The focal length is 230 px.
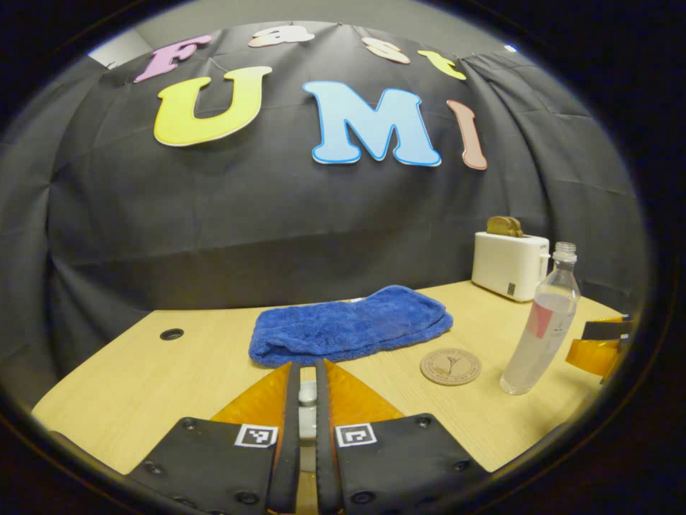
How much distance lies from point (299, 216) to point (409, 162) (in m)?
0.355

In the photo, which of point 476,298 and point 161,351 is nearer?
point 161,351

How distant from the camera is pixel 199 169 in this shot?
449 millimetres

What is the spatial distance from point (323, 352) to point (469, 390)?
23.7 centimetres

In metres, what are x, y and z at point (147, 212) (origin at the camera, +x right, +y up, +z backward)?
(-0.490, 0.141, -0.415)

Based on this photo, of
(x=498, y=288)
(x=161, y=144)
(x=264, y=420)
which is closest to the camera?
(x=264, y=420)

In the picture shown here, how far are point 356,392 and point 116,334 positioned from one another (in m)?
0.817

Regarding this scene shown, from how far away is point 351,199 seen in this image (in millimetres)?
565

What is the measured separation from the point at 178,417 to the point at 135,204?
0.571 meters

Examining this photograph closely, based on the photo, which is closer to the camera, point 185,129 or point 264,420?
point 264,420

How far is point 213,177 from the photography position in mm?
466

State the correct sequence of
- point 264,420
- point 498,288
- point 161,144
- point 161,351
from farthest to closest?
point 498,288
point 161,144
point 161,351
point 264,420

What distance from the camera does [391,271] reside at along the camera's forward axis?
0.638 meters

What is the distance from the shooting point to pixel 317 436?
5.9 centimetres

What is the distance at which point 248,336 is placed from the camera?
40.9 centimetres

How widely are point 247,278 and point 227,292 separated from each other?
0.235ft

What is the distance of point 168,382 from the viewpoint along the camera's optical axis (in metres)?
0.220

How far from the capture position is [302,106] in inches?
19.53

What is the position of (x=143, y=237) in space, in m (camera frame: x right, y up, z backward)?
(-0.509, 0.067, -0.422)

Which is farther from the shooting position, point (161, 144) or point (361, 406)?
point (161, 144)

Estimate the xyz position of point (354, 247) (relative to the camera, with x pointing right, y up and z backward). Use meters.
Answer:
(0.031, 0.028, -0.592)

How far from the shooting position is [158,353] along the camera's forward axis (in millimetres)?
290

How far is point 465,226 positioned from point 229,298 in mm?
754
